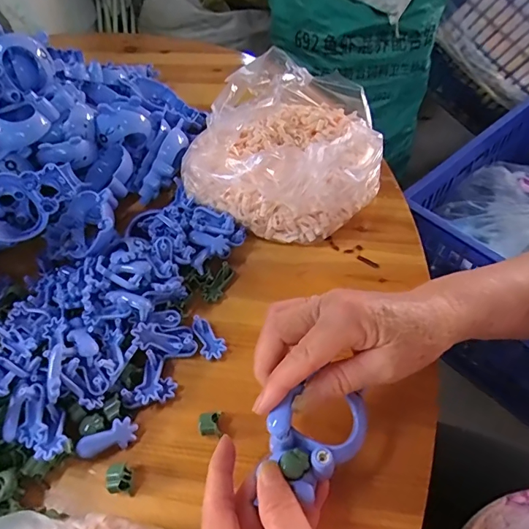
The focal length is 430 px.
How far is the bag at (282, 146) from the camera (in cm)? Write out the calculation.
Endpoints: (211, 106), (375, 197)
Actual size ≈ 19.6 cm
Apparent size = √((375 - 211)² + (197 - 106)²) = 188 px
Distance from the camera = focal length · actual size / apparent size = 430 · 19.6 / 188 = 44.8 cm
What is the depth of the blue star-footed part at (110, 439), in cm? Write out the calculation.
Endpoints: (79, 456), (136, 424)
Actual size ≈ 4.6 cm
Apparent size = √((136 - 79)² + (456 - 424)²) = 65 px
Distance from the camera = focal length · actual size / apparent size = 430 · 4.6 / 65 = 30.4 cm
